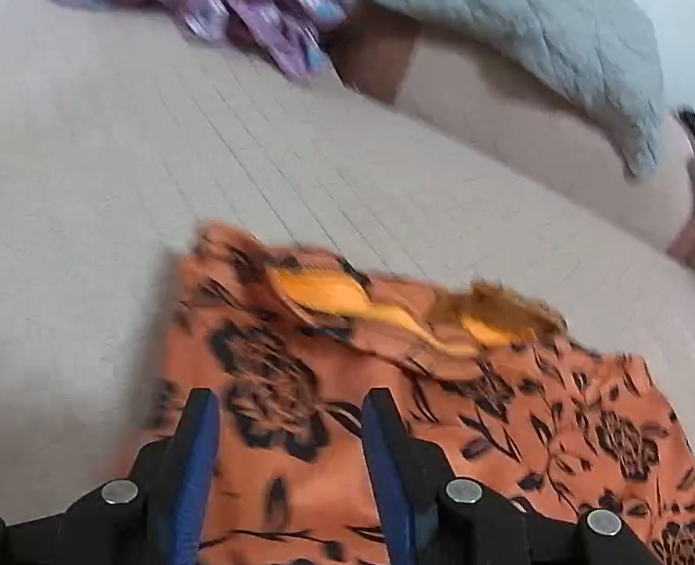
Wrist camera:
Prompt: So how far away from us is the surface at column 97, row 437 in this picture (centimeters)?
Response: 20.6 cm from the camera.

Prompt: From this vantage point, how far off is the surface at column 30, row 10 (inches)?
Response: 18.0 in from the camera.

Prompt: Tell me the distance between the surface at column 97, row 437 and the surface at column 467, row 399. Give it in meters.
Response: Roughly 0.208 m in a straight line.

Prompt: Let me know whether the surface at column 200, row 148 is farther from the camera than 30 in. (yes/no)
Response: no

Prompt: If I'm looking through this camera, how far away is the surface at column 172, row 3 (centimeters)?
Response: About 50.8 cm.

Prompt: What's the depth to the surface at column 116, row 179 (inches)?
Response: It's about 13.0 in away.

